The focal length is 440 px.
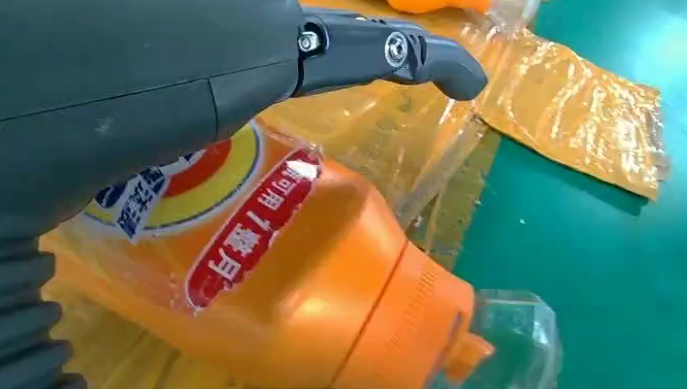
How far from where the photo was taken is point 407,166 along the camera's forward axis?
20.1 centimetres

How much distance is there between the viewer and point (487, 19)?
10.74 inches

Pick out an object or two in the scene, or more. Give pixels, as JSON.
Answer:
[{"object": "orange bottle", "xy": [274, 267]}, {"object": "yellow sheet", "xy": [575, 115]}]

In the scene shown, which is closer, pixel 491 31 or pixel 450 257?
pixel 450 257

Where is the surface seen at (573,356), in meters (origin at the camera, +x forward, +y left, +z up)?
(0.163, -0.088, -0.062)

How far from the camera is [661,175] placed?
0.729ft

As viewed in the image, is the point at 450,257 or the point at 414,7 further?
the point at 414,7

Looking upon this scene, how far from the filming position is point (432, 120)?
220 millimetres

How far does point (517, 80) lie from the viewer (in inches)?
9.73

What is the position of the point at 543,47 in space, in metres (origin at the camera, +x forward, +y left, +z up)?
(0.265, -0.121, 0.089)

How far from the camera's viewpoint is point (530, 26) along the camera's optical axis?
0.282 meters

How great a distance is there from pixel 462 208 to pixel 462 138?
41mm

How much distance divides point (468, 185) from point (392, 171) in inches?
1.44

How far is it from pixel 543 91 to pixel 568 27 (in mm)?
79

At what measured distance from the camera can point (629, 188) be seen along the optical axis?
0.215 metres

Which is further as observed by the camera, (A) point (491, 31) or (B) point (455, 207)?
(A) point (491, 31)

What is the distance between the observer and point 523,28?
27.5cm

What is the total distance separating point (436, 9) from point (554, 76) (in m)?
0.082
